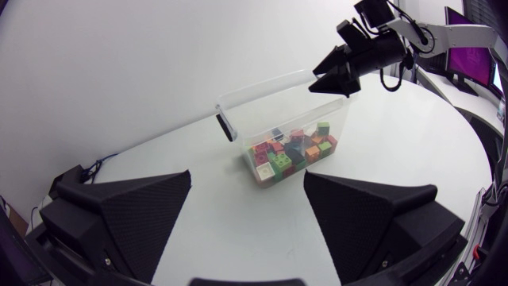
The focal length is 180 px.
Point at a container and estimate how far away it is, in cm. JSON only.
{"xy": [279, 143], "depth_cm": 32.1}
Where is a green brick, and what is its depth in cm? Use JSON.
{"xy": [325, 146], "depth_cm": 39.8}
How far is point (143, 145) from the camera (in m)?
0.627
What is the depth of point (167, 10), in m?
0.451
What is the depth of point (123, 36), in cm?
43.3
